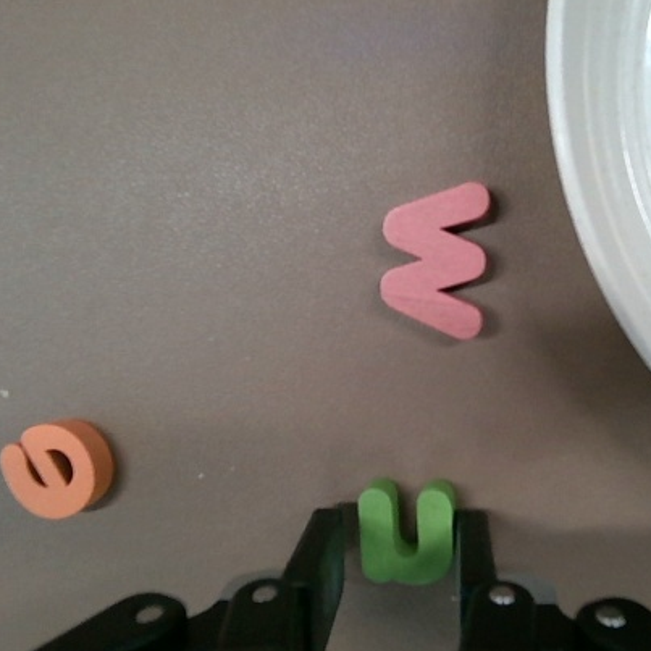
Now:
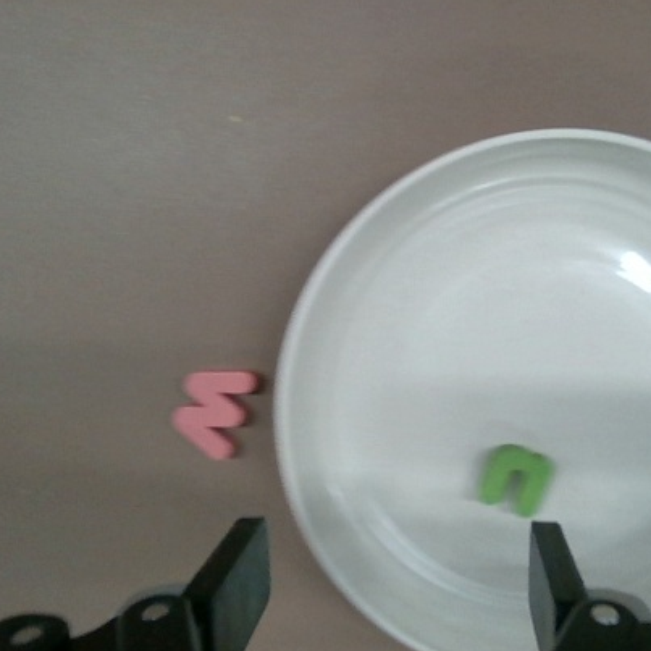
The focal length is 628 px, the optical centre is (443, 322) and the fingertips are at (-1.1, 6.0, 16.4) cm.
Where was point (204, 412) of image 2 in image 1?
[427, 268]
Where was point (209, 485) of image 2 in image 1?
[459, 391]
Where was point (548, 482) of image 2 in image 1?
out of view
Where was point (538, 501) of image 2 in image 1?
out of view
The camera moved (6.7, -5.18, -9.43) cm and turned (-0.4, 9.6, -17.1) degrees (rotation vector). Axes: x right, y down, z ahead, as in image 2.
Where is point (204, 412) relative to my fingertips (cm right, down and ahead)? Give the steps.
Match in image 1: (427, 268)
Lens distortion: small
Corrected for the turn = (427, 268) rotated by (0.4, -9.6, 17.1) degrees = (340, 245)
Parallax in y = 245 - 412 = -167 px
Pixels from centre = 245 - 322 = -77 px
Depth = (focal length × move down - pixels from centre × move ahead) / parallax = (628 × (-5.18) - (-77) × (-9.43)) / (-167) = (-3253.04 - 726.11) / (-167) = -3979.15 / (-167) = 23.8 cm
Right of the camera = (x - centre x) × depth / focal length = (204 - 443) × 23.8 / 628 = -9.1 cm
Down from the camera = (y - centre y) × depth / focal length = (412 - 322) × 23.8 / 628 = 3.4 cm
From the fingertips = (right, down, depth) - fingertips = (-9.1, 3.4, 23.8) - (-1.1, 6.0, 16.4) = (-8.0, -2.6, 7.4) cm
If I closed now, would that point be between the fingertips? no
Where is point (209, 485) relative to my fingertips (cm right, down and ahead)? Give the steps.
Match in image 1: (459, 391)
Lens distortion: small
Corrected for the turn = (459, 391) rotated by (0.4, -9.6, 17.1) degrees = (334, 373)
Parallax in x = 334 - 209 = 125 px
Pixels from centre = 334 - 443 = -109 px
Depth = (focal length × move right - pixels from centre × move ahead) / parallax = (628 × 6.7 - (-109) × (-9.43)) / 125 = (4207.6 - 1027.87) / 125 = 3179.73 / 125 = 25.4 cm
Right of the camera ≈ -9.6 cm
Down from the camera ≈ 6.7 cm
From the fingertips = (right, down, depth) - fingertips = (-9.6, 6.7, 25.4) - (-1.1, 6.0, 16.4) = (-8.5, 0.7, 9.0) cm
If I closed now, would that point be between the fingertips? no
